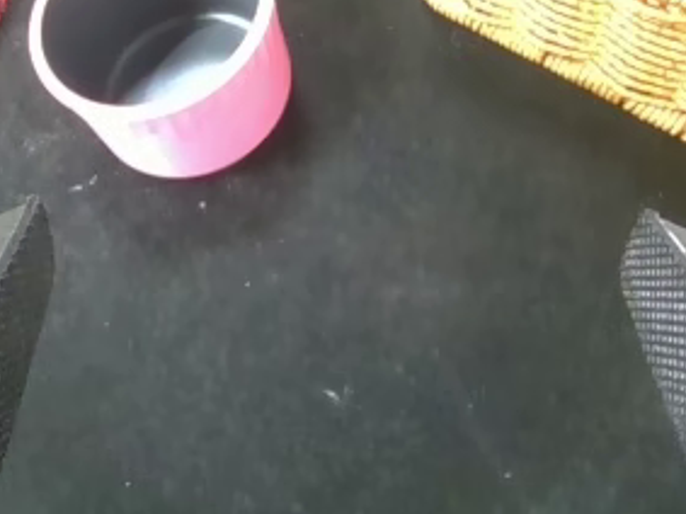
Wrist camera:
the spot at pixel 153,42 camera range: 32.4 cm.
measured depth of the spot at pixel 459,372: 26.2 cm.
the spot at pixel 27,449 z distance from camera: 27.4 cm.
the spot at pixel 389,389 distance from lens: 26.3 cm.
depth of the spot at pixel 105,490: 26.5 cm.
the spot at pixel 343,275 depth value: 28.0 cm.
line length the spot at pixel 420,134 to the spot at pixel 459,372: 9.0 cm.
